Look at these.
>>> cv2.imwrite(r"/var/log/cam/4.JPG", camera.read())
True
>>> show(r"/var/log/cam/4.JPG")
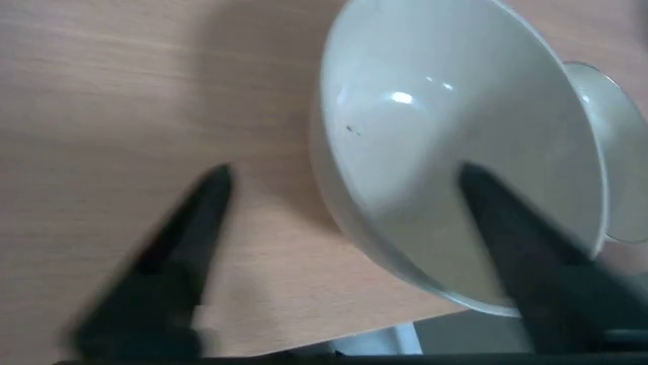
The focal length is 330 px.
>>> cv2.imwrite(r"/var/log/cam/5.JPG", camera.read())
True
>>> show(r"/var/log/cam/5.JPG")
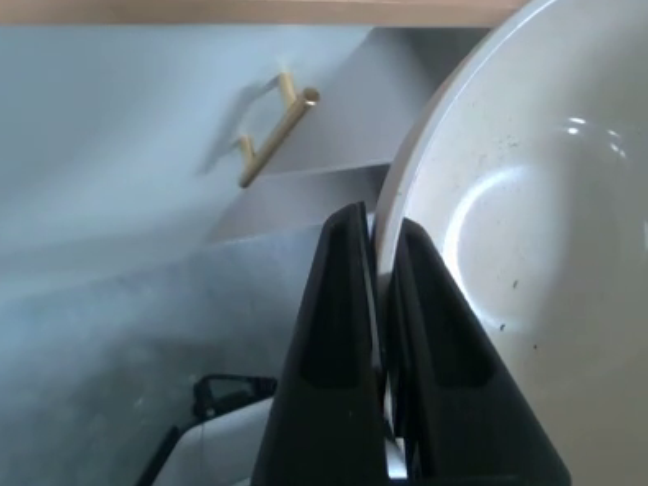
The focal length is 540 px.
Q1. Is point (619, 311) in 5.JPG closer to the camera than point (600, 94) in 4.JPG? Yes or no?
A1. yes

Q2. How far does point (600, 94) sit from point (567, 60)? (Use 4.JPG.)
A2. 3.9 cm

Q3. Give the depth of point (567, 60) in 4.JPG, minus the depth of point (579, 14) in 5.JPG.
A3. 13.7 cm

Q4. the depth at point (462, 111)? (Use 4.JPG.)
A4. 18.3 cm

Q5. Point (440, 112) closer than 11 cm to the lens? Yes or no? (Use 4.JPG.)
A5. no

